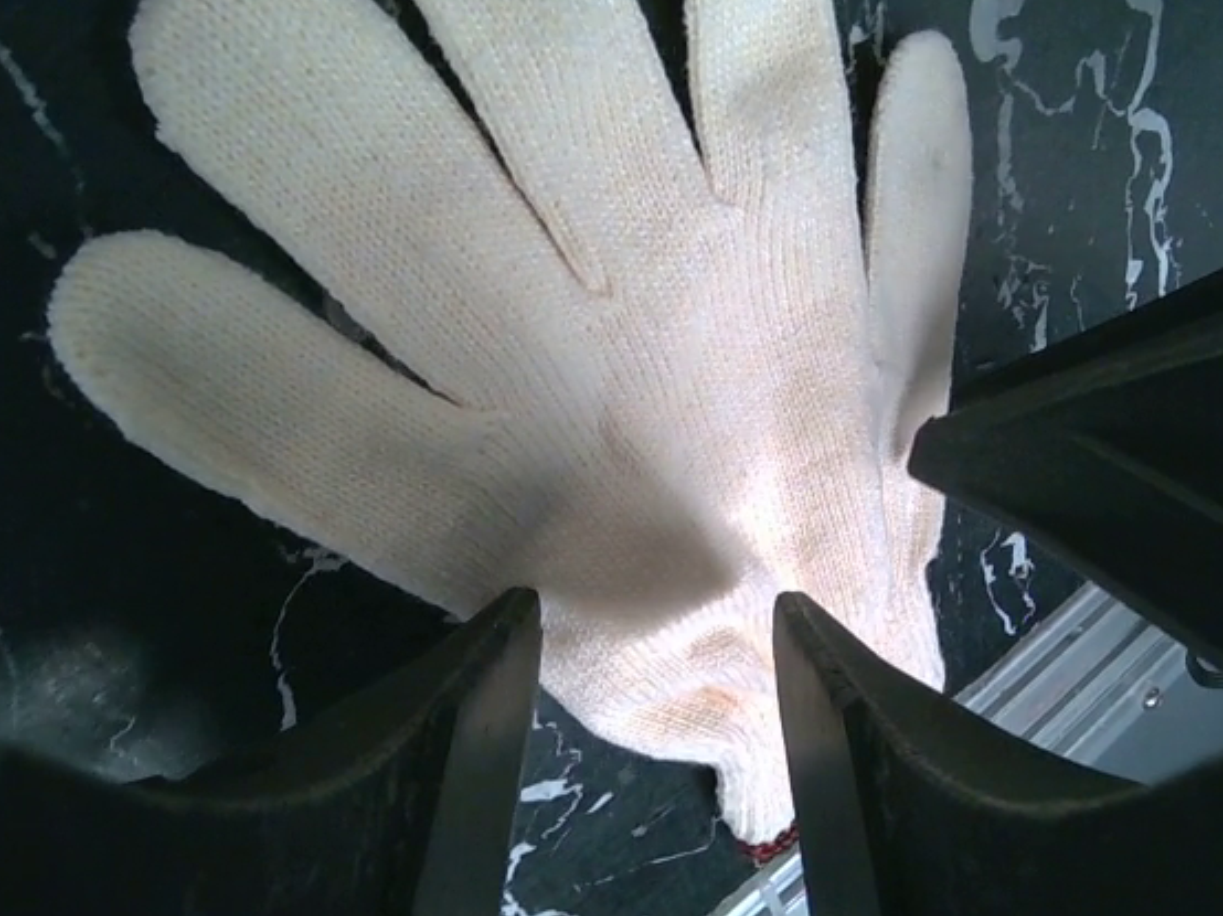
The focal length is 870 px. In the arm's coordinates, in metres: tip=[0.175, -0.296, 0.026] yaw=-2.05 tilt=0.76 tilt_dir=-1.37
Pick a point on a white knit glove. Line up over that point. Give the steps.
White knit glove: pixel (654, 424)
Spot straight below the gripper: (634, 593)
Gap right in the picture ~ 0.007 m
Gap up in the picture ~ 0.030 m
Picture right, in the arm's axes = (cos(yaw), sin(yaw)) = (cos(-2.05), sin(-2.05)) = (-0.461, -0.887)
Picture up, in the arm's axes = (-sin(yaw), cos(yaw)) = (0.887, -0.461)
Move = gap right * picture right + gap up * picture up = 0.007 * (-0.461, -0.887) + 0.030 * (0.887, -0.461) = (0.023, -0.020) m
New position = tip + move = (0.175, -0.296) + (0.023, -0.020) = (0.198, -0.316) m
Distance to move = sqrt(0.023**2 + (-0.020)**2) = 0.030 m
Lined up before moving (within 0.02 m)? 0.030 >= 0.02, so no
